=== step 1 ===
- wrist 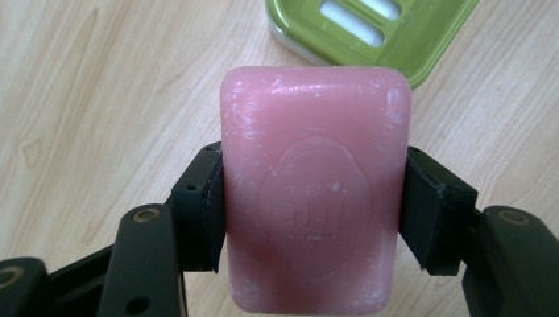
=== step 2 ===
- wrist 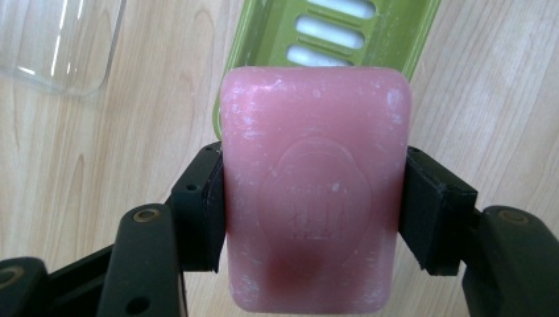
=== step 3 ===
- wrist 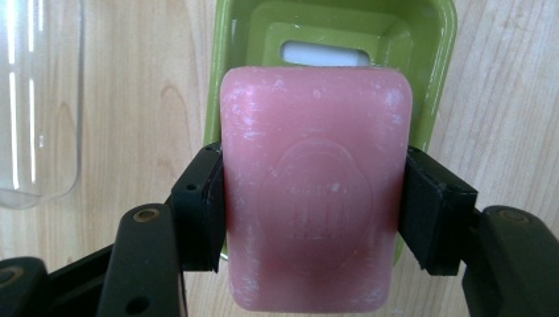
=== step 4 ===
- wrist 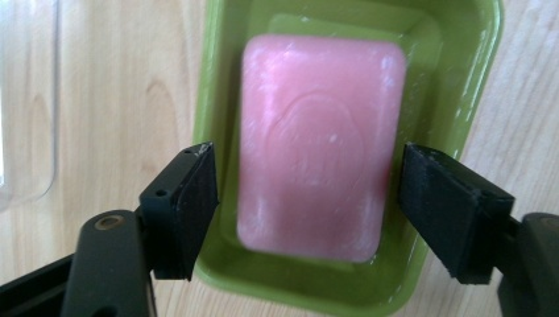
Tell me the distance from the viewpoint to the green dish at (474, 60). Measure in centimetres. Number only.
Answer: 9
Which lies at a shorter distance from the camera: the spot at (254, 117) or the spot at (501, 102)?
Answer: spot at (254, 117)
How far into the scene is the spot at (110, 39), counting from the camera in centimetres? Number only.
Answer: 14
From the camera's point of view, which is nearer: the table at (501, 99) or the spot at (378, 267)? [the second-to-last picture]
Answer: spot at (378, 267)
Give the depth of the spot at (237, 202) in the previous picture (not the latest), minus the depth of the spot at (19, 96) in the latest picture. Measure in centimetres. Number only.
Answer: -7
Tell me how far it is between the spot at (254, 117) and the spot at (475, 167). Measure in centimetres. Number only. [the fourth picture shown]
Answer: 10
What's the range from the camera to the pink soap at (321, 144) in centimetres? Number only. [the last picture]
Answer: 9
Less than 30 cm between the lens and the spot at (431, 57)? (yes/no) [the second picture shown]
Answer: Yes
